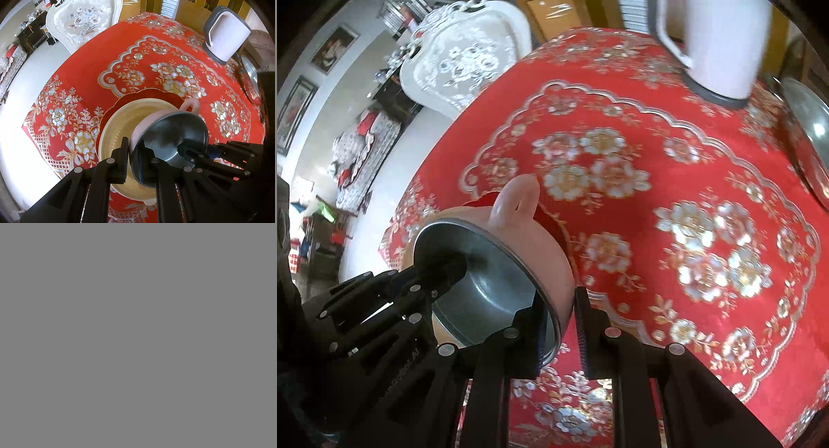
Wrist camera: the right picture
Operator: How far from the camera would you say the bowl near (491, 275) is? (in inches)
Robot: 5.5 in
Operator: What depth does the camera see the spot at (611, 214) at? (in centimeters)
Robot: 24.0 cm
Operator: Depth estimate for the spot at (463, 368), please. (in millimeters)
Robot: 62 mm
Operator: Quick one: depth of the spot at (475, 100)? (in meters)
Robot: 0.400 m
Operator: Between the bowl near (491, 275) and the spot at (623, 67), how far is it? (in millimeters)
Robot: 417 mm
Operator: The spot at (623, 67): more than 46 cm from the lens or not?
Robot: no
